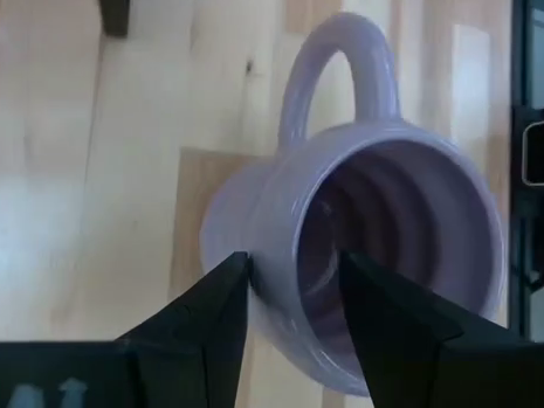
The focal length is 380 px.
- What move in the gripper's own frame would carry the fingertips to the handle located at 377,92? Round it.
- right 1 inch / up 2 inches / forward 1 inch
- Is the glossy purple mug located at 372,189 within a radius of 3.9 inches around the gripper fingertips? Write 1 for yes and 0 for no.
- 1
